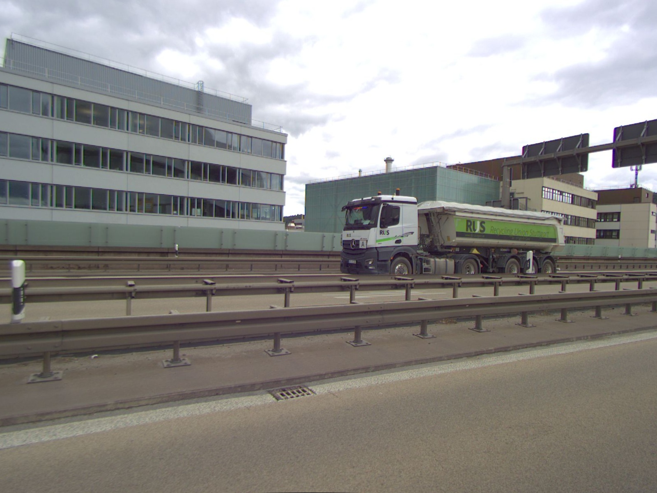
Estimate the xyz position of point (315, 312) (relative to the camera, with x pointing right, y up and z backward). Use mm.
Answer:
(-178, -839, -5390)

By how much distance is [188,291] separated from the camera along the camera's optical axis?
252 inches

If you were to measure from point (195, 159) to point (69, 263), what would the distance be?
88.2ft

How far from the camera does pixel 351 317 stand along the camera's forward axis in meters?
5.65

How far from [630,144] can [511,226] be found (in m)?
12.7

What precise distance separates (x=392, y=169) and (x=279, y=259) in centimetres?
5651

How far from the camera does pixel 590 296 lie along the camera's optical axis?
8.83m

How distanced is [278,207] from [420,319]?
4375cm

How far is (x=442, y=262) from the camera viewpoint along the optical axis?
16.7 meters

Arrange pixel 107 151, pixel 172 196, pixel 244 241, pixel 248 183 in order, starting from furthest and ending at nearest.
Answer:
pixel 248 183, pixel 172 196, pixel 107 151, pixel 244 241

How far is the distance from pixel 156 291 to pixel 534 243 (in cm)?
1887

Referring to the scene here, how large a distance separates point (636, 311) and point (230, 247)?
16509 millimetres

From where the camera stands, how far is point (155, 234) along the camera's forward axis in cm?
1890

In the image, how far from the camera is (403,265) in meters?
15.6

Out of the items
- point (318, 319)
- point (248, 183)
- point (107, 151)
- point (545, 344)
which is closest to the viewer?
point (318, 319)

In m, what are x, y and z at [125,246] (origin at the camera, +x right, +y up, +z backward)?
(-9.37, 0.01, -18.22)

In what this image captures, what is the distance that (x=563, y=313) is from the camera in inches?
365

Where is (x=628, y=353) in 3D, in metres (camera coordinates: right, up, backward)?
(4.50, -1.55, -6.25)

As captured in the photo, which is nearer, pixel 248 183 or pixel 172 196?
pixel 172 196

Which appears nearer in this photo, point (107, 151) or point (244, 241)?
point (244, 241)

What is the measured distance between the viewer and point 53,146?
3366 centimetres

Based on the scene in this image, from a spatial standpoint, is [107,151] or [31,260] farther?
[107,151]

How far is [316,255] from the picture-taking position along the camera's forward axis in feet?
72.0
